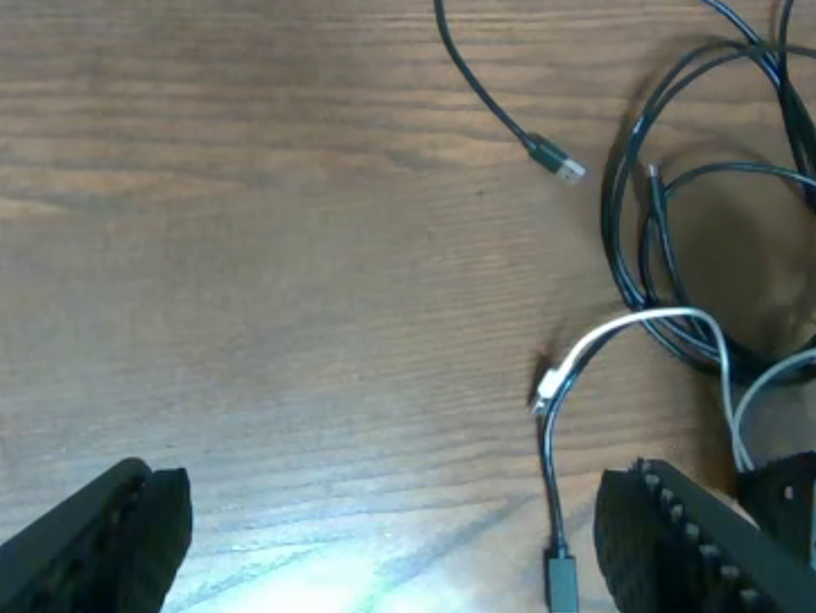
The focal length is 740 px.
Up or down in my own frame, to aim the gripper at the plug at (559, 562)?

Down.

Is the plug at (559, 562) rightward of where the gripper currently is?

Yes.

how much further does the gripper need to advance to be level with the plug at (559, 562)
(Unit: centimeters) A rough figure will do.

19 centimeters.

